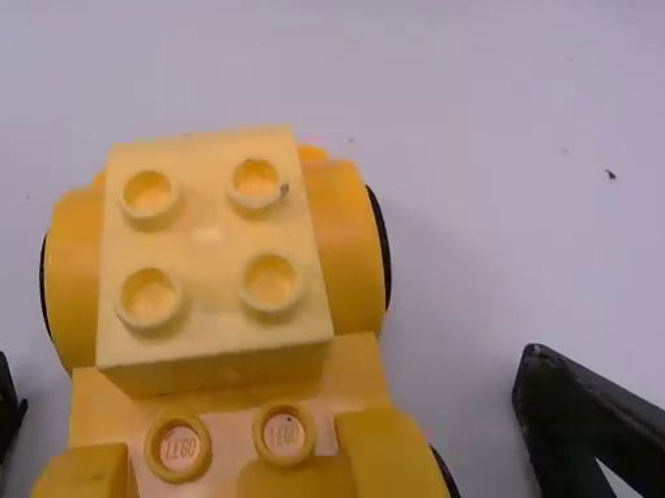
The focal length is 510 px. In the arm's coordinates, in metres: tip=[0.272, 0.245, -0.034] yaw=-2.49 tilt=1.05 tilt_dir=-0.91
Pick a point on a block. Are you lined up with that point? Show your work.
Block: pixel (212, 301)
Going straight down, the gripper lands at: (265, 378)
Offset right in the picture ≈ -0.007 m
Offset up in the picture ≈ 0.001 m
Picture right, in the arm's axes = (cos(yaw), sin(yaw)) = (cos(-2.49), sin(-2.49)) = (-0.795, -0.606)
Picture up, in the arm's axes = (-sin(yaw), cos(yaw)) = (0.606, -0.795)
Move = offset right * picture right + offset up * picture up = -0.007 * (-0.795, -0.606) + 0.001 * (0.606, -0.795) = (0.006, 0.003) m
New position = tip + move = (0.272, 0.245) + (0.006, 0.003) = (0.278, 0.248) m
Length of the move = sqrt(0.006^2 + 0.003^2) = 0.007 m
Lined up (within 0.02 m)? 0.007 < 0.02, so yes
